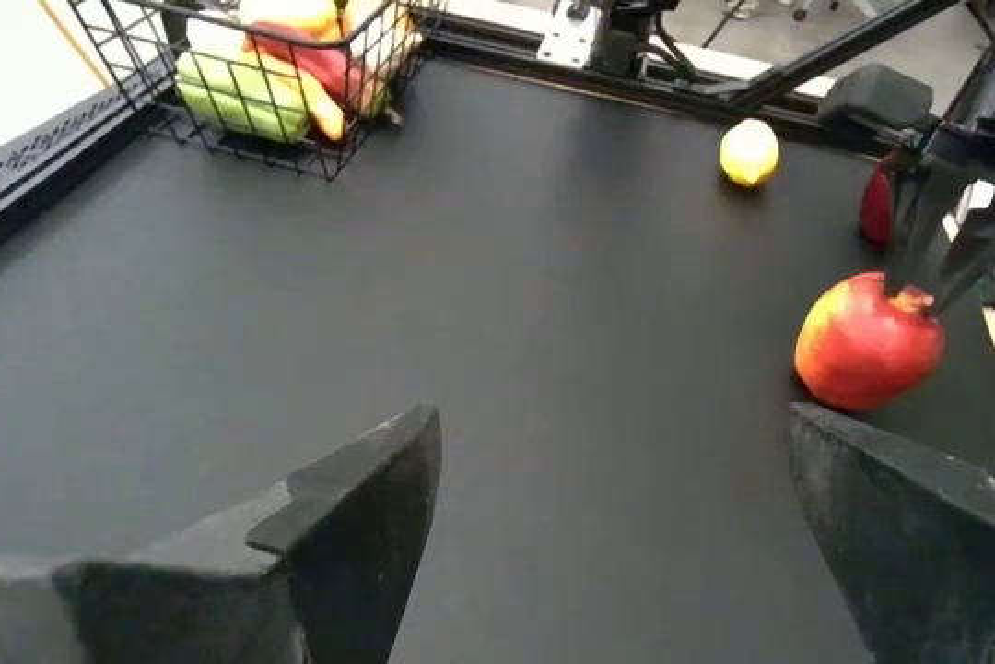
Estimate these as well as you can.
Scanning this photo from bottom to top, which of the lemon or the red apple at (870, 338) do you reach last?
the lemon
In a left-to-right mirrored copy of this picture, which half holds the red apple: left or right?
left
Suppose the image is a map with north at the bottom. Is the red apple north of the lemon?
yes
